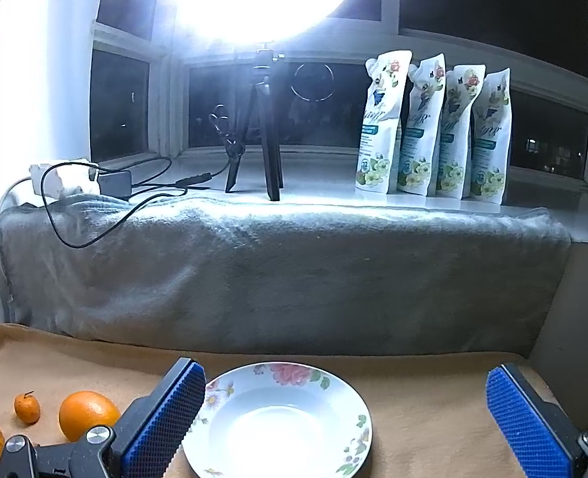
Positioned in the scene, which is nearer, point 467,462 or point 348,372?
point 467,462

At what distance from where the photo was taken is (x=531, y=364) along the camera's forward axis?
0.350 m

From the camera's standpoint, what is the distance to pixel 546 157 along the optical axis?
0.884 m

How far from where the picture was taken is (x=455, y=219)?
326 millimetres

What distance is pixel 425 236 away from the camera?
329mm

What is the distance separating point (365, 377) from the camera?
34.6cm

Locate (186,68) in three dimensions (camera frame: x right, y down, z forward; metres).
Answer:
(-0.373, -0.567, 1.002)

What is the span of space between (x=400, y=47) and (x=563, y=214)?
2.442 ft

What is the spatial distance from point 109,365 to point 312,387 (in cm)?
26.9

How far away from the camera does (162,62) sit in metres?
0.941

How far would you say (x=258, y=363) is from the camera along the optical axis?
14.46 inches

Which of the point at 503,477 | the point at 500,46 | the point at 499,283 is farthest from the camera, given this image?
the point at 500,46

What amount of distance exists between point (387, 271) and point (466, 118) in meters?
0.280

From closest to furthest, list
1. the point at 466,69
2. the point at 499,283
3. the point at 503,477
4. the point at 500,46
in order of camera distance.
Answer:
the point at 503,477 < the point at 499,283 < the point at 466,69 < the point at 500,46

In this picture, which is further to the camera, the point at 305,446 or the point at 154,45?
the point at 154,45

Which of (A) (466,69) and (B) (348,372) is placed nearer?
(B) (348,372)

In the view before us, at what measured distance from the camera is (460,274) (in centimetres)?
33.3

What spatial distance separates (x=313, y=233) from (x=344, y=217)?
0.113 feet

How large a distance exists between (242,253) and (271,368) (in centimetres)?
12.6

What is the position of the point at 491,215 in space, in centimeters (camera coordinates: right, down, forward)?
(21.6, -3.0, 33.1)

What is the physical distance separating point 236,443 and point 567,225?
48.1 centimetres

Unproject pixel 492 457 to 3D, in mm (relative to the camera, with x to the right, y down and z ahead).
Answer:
(176, 199, 225)

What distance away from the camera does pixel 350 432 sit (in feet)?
0.858
